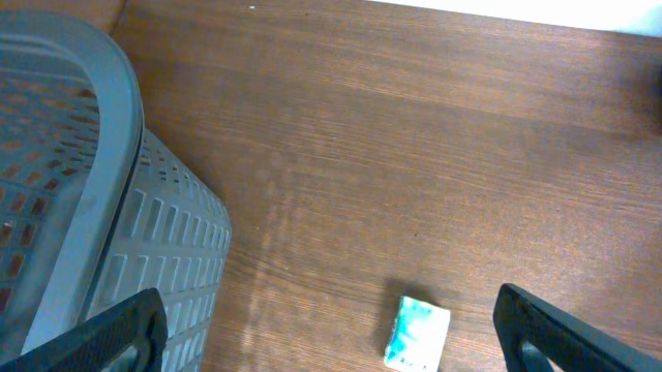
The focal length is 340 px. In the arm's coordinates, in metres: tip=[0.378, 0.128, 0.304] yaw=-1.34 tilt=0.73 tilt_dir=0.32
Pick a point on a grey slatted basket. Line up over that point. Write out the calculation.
Grey slatted basket: at (116, 228)
Spot straight below the gripper: (353, 287)
Gap right in the picture ≈ -0.102 m
Gap up in the picture ≈ 0.029 m
Picture right, in the arm's axes = (cos(yaw), sin(yaw)) = (cos(-1.34), sin(-1.34)) = (0.229, -0.973)
Picture up, in the arm's axes = (-sin(yaw), cos(yaw)) = (0.973, 0.229)
Move = gap right * picture right + gap up * picture up = -0.102 * (0.229, -0.973) + 0.029 * (0.973, 0.229) = (0.005, 0.106) m
Target = tip + move = (0.378, 0.128) + (0.005, 0.106) = (0.383, 0.234) m
Length of the move = sqrt(0.005^2 + 0.106^2) = 0.106 m
Lined up before the move (within 0.02 m)? 0.106 >= 0.02, so no
